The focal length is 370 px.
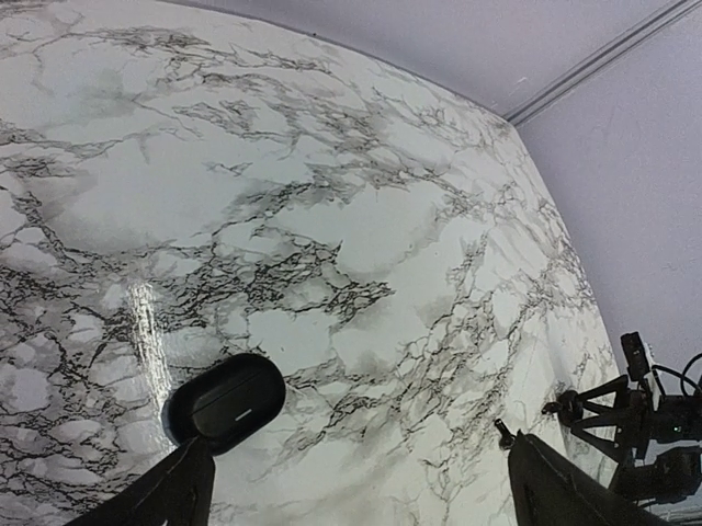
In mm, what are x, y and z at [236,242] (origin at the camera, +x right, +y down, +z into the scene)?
(-77, -18, 225)

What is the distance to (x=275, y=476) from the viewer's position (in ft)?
0.594

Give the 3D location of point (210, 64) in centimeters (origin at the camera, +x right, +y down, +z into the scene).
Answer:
(-12.8, -17.9, 26.9)

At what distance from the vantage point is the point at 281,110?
29.8cm

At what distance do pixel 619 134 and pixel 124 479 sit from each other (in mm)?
893

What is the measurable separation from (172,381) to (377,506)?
0.151m

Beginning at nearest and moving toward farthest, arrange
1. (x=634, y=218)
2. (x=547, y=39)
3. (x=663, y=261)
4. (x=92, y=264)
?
(x=92, y=264), (x=547, y=39), (x=663, y=261), (x=634, y=218)

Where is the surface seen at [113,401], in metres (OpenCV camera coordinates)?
(-0.120, 0.064, 0.147)

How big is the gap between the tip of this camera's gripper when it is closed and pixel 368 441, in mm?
145

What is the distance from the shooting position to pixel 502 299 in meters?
0.395

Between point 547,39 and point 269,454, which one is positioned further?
point 547,39

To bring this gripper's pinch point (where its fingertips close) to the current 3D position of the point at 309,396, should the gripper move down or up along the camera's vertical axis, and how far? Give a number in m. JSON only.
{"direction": "down", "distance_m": 0.023}

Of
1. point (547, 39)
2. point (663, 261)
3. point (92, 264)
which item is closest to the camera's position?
point (92, 264)

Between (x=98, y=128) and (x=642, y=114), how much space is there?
866 millimetres

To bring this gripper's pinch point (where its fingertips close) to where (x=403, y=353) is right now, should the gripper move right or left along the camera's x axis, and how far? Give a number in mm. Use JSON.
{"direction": "right", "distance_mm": 33}

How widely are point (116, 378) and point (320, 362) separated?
12.3cm

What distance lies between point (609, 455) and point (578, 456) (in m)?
0.070

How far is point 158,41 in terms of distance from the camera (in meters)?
0.243

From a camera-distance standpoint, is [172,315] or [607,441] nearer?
[172,315]

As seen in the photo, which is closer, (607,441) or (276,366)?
(276,366)

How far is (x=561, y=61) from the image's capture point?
59.4 centimetres

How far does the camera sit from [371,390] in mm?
243

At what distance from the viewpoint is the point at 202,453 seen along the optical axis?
9.1cm

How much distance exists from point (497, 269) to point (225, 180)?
31.4 cm

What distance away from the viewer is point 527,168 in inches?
25.59

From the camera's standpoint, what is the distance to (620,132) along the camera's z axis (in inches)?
23.61

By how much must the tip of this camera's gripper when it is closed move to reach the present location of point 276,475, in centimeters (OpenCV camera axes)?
(-4.6, 6.1, 8.9)
